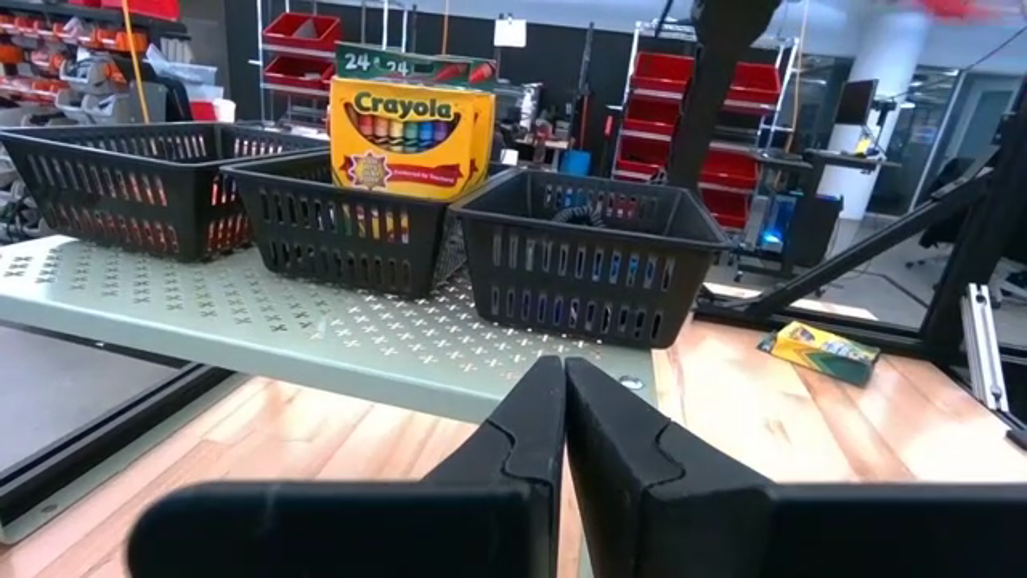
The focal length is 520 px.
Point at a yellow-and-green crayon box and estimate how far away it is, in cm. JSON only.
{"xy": [411, 130], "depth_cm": 26.5}
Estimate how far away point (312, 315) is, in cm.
22.3
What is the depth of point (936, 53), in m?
3.65
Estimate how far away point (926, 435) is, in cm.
47.7
